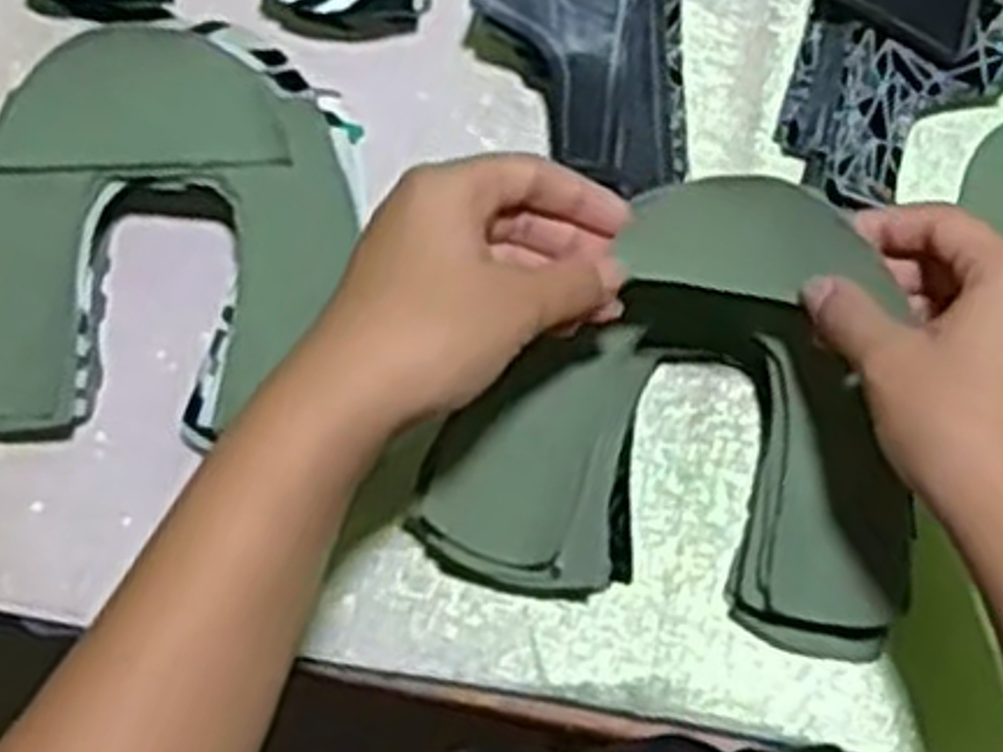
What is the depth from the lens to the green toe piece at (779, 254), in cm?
50.6
